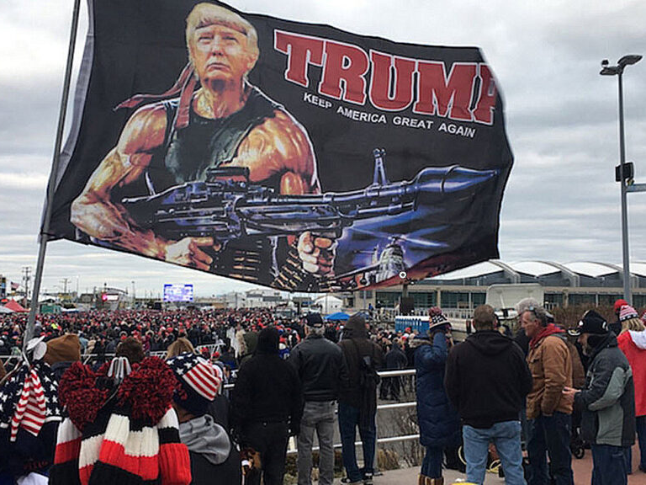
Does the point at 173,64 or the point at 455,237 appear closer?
the point at 173,64

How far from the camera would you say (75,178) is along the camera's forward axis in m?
4.59

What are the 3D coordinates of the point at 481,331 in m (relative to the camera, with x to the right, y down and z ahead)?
(1.27, 0.71, 5.60)

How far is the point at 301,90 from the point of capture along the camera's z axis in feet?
18.8

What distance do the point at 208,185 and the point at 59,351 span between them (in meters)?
1.62

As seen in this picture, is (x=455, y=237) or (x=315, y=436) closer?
(x=455, y=237)

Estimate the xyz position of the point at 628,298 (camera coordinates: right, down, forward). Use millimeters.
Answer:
(7464, 1367, 17211)

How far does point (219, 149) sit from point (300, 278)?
1261mm

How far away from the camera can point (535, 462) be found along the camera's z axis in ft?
21.7

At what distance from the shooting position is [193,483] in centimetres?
330

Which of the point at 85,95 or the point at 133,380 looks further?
the point at 85,95

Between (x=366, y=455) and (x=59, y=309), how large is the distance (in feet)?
255

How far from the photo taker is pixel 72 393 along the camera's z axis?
9.44ft

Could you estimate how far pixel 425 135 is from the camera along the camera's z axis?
6.19 meters

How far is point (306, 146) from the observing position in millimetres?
5669

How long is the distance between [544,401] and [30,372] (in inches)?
173

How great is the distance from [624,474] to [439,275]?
2215mm

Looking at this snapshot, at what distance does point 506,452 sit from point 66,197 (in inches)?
153

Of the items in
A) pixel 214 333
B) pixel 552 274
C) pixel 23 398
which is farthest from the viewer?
pixel 552 274

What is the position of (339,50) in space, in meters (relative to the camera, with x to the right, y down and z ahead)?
(0.14, -1.66, 5.94)

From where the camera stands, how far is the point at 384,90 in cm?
609

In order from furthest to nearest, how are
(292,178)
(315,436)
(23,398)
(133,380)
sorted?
1. (315,436)
2. (292,178)
3. (23,398)
4. (133,380)

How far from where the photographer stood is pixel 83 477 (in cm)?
281
